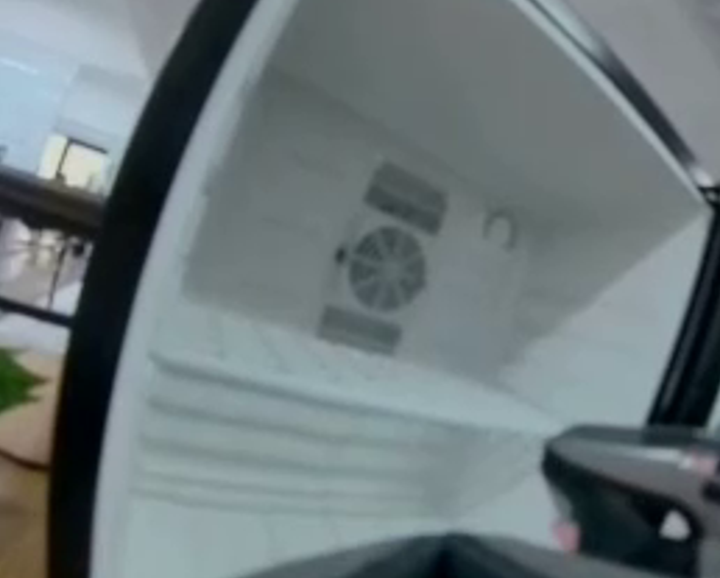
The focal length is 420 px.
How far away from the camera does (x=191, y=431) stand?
36.1 centimetres

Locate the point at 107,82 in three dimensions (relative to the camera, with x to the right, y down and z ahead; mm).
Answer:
(-2351, -1890, 3534)

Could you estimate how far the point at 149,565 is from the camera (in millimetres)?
248

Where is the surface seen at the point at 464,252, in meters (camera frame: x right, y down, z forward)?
(0.111, -0.040, 0.440)

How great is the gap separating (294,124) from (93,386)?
280 mm

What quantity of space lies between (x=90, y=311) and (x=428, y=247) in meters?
0.327

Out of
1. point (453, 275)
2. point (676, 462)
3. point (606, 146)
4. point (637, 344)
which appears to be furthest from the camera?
point (453, 275)

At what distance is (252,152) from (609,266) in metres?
0.346

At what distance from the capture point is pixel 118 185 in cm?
14.4

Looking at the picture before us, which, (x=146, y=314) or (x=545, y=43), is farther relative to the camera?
(x=545, y=43)

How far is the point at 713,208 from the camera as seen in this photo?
293 mm

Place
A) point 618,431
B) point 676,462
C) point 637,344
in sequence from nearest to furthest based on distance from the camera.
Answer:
point 676,462
point 618,431
point 637,344

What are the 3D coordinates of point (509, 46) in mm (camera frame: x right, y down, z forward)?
(83, -146, 222)

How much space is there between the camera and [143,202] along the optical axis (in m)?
0.148

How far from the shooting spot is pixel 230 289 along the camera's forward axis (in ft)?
1.182

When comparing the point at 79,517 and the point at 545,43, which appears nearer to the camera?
the point at 79,517

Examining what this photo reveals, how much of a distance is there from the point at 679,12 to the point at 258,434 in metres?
3.379

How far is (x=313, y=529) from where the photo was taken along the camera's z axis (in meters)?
0.349

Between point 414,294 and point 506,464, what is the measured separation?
20.7 centimetres

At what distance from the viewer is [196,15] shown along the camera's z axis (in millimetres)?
144

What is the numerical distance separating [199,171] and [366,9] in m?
0.159

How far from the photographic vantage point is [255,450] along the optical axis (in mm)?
384

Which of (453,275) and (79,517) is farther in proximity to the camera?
(453,275)
